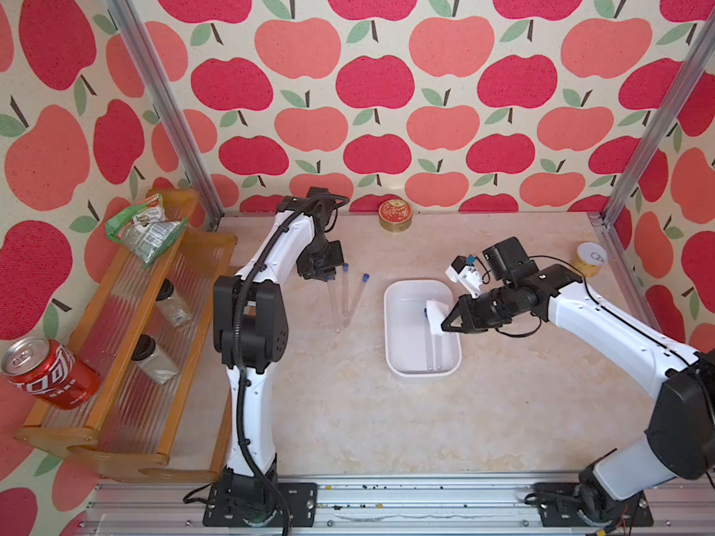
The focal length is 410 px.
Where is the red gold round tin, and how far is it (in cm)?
(395, 215), 117.7 cm
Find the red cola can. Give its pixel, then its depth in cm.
(47, 368), 51.6 cm
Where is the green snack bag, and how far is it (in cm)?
(143, 228), 74.4 cm
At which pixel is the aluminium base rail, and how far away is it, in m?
(430, 528), 0.737 m
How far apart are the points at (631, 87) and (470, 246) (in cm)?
53.9
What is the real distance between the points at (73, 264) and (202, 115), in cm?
48.2
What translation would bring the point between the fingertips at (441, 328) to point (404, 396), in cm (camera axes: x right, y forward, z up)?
-7.2, 7.2, -16.0
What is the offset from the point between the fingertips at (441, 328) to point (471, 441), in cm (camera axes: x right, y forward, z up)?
6.2, 1.8, -23.2
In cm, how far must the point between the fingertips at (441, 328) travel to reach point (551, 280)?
26.7
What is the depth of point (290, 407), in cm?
87.0
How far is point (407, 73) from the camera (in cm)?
95.2
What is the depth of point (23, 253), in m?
0.610
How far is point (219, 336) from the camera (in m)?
0.586
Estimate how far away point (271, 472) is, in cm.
68.1
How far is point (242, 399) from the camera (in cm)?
60.9
